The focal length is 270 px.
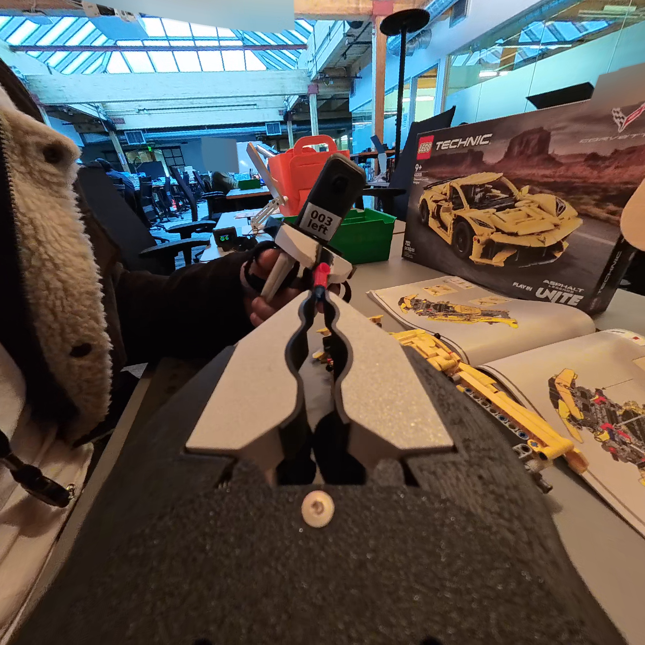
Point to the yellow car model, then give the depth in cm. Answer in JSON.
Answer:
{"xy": [464, 380], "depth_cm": 23.7}

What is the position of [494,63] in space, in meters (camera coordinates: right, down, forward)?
(2.783, -4.197, 4.383)

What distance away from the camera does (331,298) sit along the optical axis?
12.5cm

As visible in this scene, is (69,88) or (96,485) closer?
(96,485)

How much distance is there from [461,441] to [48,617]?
0.080 m

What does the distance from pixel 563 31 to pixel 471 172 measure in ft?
17.997

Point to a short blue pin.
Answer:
[318, 292]

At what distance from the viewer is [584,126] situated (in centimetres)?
33.6

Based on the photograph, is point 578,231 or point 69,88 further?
point 69,88

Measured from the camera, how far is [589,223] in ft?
1.148

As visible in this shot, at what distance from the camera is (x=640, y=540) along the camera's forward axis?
0.168 m

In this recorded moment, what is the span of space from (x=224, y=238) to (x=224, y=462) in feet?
3.265

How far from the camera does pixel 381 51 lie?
4.387 metres

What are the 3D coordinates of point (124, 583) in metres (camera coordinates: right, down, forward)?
(-0.030, 0.040, 0.041)

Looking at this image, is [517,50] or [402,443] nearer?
[402,443]

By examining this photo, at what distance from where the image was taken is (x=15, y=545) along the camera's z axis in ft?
0.634

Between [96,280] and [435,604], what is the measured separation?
0.218m

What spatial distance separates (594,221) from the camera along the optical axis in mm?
346

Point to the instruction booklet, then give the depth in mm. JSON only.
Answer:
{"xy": [544, 352], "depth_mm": 285}

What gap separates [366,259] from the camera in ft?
2.212
